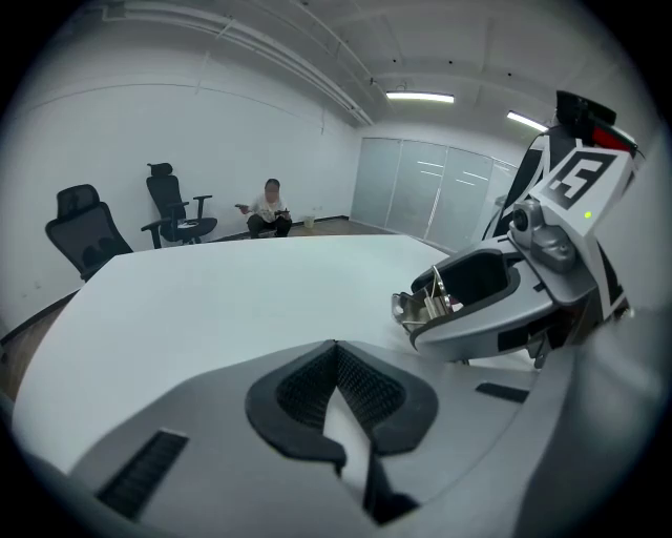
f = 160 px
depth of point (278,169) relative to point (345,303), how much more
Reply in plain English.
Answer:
Approximately 209cm.
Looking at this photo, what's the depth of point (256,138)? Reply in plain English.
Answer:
It's roughly 177cm from the lens.
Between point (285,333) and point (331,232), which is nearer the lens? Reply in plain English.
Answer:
Point (285,333), I think.
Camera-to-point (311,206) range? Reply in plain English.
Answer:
It's about 330cm away.
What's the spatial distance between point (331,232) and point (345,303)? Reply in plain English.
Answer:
roughly 305cm
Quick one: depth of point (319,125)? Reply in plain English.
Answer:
It's roughly 250cm from the lens.
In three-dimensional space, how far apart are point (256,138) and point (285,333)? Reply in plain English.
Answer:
Roughly 271cm in a straight line.
